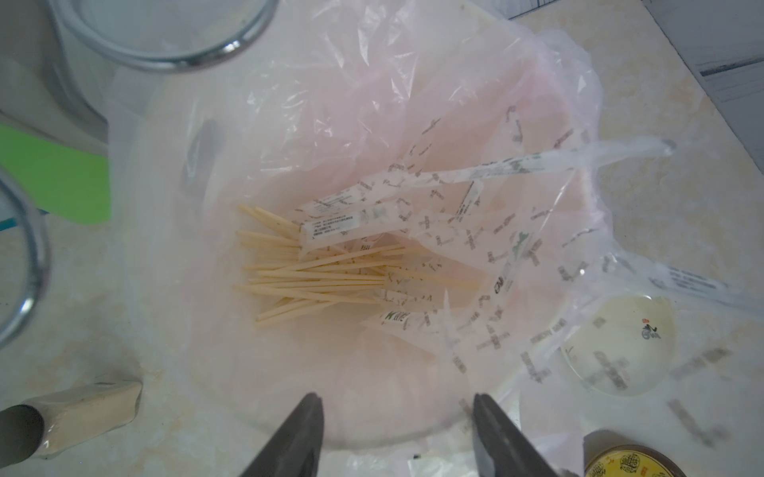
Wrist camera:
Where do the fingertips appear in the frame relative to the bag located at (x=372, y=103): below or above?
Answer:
In the frame, the fingertips are below the bag located at (x=372, y=103).
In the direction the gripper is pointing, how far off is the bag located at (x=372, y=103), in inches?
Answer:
5.2 in forward.
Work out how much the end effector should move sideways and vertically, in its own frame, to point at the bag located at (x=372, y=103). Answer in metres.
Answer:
Go 0.012 m left and 0.091 m up.
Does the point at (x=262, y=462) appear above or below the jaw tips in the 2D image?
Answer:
The point at (x=262, y=462) appears below the jaw tips in the 2D image.
